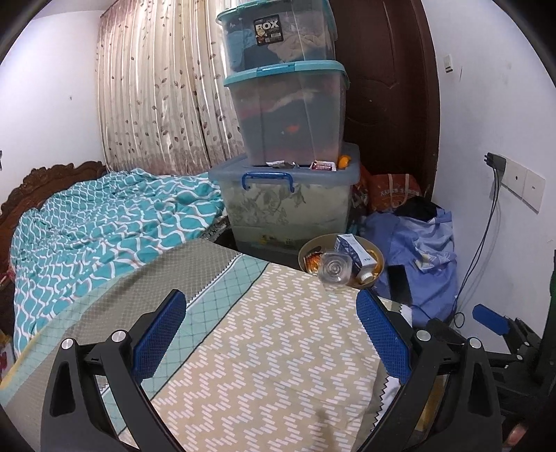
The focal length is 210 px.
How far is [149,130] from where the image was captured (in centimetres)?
138.7

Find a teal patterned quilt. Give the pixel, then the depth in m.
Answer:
(97,216), 1.027 m

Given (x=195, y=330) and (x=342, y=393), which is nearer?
(x=342, y=393)

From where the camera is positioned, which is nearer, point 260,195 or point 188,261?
point 188,261

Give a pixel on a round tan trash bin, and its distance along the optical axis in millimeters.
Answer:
(308, 249), 572 millimeters

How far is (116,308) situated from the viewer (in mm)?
383

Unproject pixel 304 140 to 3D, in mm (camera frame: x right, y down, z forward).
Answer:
(97, -265, 571)

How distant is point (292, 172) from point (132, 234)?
25.71 inches

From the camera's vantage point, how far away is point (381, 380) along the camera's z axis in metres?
0.215

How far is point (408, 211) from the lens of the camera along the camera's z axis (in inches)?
34.16

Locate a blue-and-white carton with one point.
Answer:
(354, 251)

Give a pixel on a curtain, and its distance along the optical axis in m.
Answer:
(156, 97), 1.231 m

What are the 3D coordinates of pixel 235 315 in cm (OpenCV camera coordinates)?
(-6.6, 15.0, 36.4)

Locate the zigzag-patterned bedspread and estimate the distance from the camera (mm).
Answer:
(278,364), 270 mm

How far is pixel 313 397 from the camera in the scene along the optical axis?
8.53 inches

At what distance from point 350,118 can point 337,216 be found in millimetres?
986

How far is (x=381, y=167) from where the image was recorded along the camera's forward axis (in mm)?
1254

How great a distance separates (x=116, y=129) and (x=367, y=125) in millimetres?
2252

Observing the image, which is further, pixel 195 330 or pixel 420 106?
pixel 420 106

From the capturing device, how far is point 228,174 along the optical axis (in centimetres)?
60.9

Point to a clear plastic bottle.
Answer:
[333, 271]

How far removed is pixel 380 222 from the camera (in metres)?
0.861

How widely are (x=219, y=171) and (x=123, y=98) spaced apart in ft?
5.732
